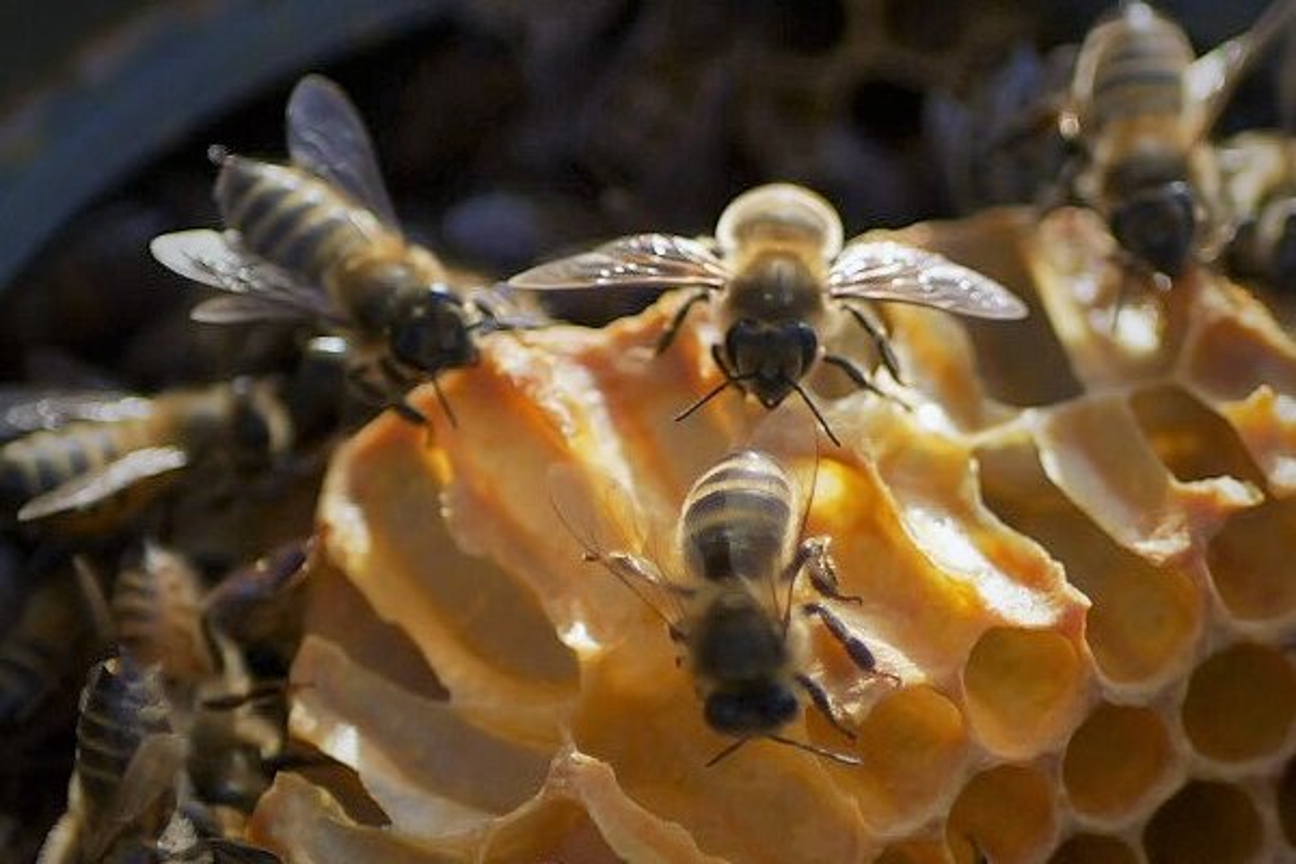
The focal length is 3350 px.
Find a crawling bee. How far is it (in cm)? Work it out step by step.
Pixel: (778, 288)
Endpoints: (510, 279), (1024, 309)
Span in the image = sqrt((1024 - 510)^2 + (309 - 279)^2) = 515 px
Physical span ≈ 2.1 cm
Depth = focal length * physical span / span in the image = 3350 * 2.1 / 515 = 13.7 cm
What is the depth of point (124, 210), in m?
0.161
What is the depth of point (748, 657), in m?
0.122
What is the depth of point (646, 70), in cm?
17.0
